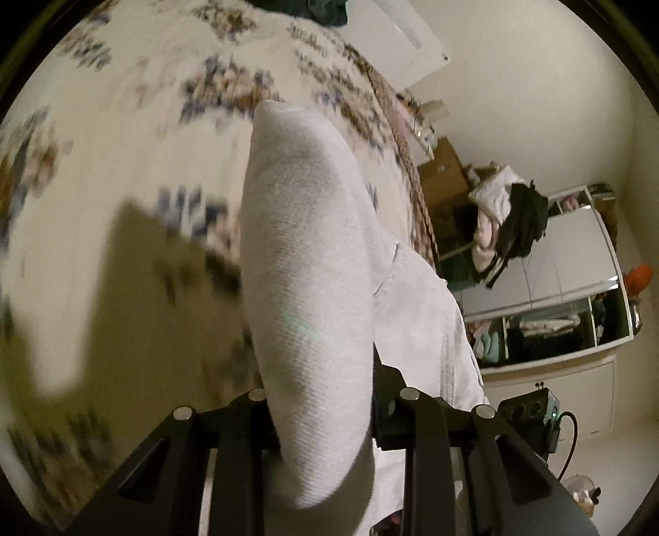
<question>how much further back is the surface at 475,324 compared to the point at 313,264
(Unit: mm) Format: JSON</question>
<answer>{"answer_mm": 2321}</answer>
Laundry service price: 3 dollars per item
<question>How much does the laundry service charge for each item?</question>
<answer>3 dollars</answer>
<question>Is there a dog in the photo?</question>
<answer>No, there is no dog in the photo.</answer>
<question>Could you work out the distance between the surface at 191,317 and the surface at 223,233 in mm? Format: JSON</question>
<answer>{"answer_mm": 94}</answer>
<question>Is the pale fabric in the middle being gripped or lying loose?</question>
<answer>Being gripped</answer>
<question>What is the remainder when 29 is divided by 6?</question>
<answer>The remainder is 5.</answer>
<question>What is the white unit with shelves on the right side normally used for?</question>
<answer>It is normally used for storing clothes and other belongings.</answer>
